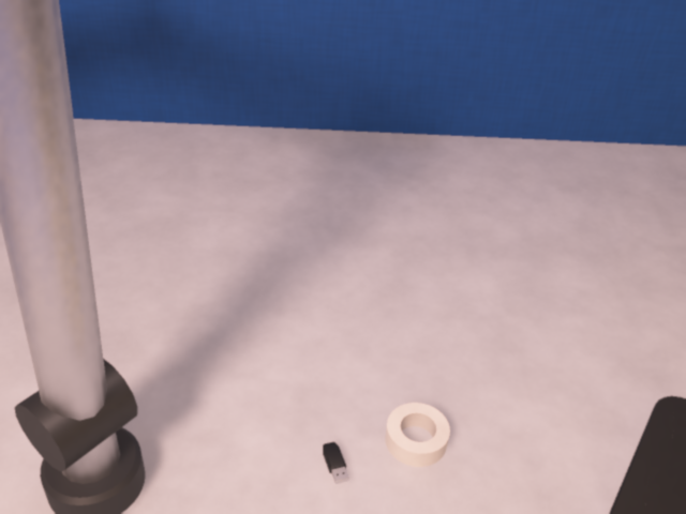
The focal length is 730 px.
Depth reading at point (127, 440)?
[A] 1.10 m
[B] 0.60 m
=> B
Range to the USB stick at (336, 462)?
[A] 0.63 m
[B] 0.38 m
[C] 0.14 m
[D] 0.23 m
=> A
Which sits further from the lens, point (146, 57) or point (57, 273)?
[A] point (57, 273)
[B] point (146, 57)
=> B
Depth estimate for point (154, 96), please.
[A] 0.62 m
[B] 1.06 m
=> B
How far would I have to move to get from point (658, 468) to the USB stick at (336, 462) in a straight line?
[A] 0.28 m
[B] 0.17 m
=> A
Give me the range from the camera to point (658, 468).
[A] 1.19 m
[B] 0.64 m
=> B
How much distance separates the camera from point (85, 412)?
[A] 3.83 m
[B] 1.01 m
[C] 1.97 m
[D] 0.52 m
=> D
